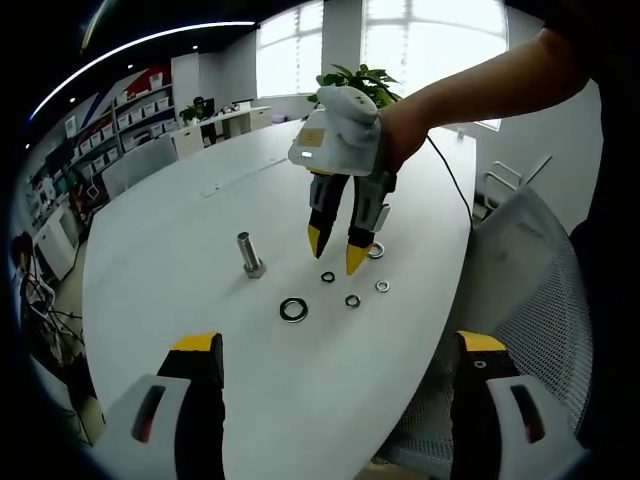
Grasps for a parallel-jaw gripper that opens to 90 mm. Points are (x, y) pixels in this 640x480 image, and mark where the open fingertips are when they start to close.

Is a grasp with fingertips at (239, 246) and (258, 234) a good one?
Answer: No

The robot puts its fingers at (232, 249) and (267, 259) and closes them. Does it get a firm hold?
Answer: Yes

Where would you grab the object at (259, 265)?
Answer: [[230, 258], [267, 249]]

